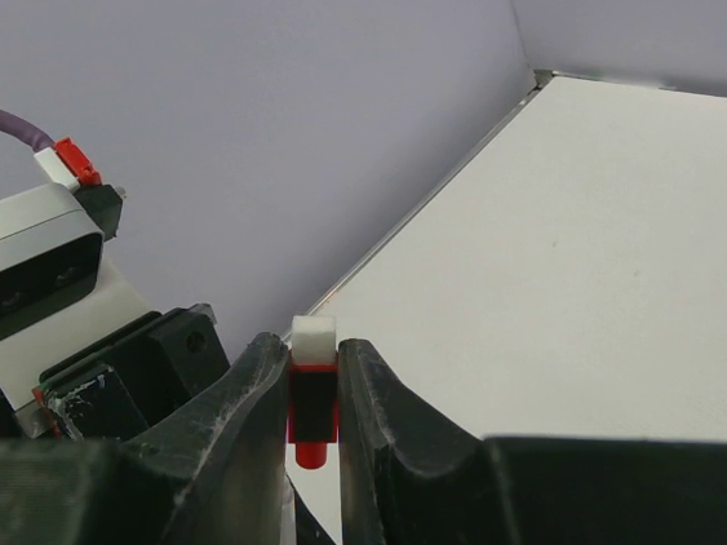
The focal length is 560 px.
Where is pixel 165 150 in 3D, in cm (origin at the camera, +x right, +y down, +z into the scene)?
(-21.7, -13.4, 59.9)

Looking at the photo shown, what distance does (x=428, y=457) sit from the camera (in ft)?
0.239

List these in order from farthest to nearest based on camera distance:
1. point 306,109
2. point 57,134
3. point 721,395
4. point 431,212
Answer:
point 431,212 → point 306,109 → point 57,134 → point 721,395

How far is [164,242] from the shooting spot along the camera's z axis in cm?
63.6

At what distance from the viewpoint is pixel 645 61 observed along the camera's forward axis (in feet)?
2.253

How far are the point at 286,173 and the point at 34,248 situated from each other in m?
0.544

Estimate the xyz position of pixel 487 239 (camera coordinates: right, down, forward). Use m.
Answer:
(0.141, -0.038, 0.653)

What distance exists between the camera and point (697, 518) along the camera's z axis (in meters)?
0.032

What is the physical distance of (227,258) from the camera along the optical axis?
689 millimetres

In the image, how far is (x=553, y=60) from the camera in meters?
0.803

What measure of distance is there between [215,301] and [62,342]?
0.518 m

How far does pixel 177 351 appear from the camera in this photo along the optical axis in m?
0.194

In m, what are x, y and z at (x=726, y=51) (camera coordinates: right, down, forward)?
(0.374, -0.229, 0.604)

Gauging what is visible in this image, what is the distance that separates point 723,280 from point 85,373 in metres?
0.506

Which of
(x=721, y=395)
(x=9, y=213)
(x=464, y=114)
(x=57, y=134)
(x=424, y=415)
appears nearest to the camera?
(x=424, y=415)

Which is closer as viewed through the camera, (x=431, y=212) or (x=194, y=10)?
(x=194, y=10)

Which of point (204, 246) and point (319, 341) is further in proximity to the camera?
point (204, 246)

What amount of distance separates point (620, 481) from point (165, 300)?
2.231 ft

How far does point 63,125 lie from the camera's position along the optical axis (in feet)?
1.750

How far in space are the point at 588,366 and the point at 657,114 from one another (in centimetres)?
33.4

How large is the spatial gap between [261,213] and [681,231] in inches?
17.79

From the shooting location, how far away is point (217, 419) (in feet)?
0.285

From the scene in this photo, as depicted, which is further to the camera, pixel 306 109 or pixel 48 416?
pixel 306 109
